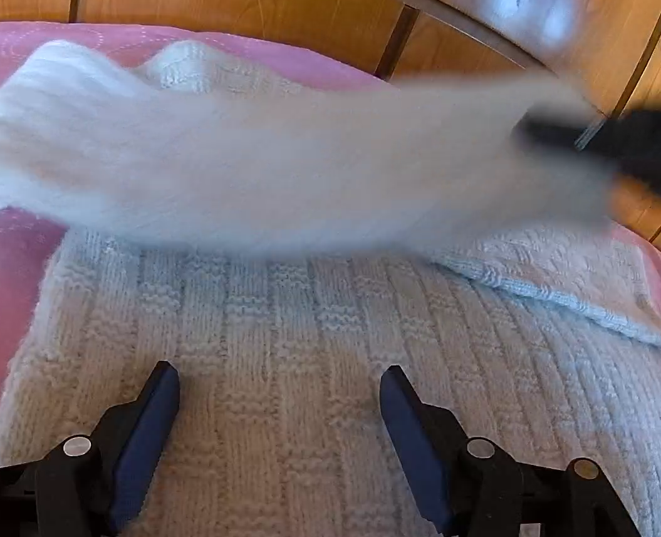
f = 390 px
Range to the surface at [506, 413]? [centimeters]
around 15.0 centimeters
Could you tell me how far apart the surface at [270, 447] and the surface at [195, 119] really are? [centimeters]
around 16.5 centimeters
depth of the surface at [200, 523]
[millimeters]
around 85 millimeters
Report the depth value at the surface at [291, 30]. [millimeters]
around 400 millimeters
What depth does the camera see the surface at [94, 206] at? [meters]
around 0.134 meters
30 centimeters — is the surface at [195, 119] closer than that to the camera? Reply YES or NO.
YES
